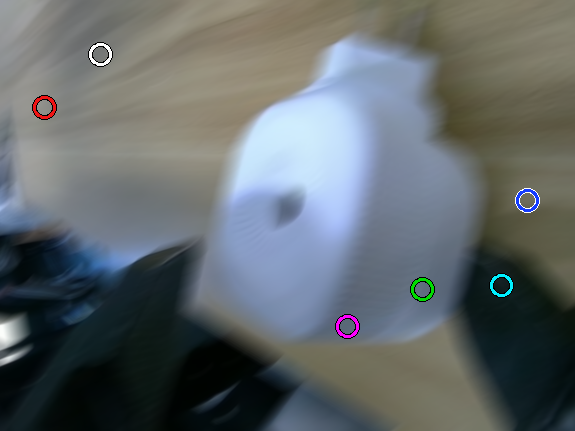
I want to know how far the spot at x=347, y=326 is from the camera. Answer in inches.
3.1

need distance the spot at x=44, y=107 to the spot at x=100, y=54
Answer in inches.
8.4

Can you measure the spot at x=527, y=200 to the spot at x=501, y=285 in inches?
1.5

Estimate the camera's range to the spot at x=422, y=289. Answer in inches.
3.2

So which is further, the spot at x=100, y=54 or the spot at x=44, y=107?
spot at x=44, y=107

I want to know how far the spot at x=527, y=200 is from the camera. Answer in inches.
3.8

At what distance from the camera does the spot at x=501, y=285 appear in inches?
2.8

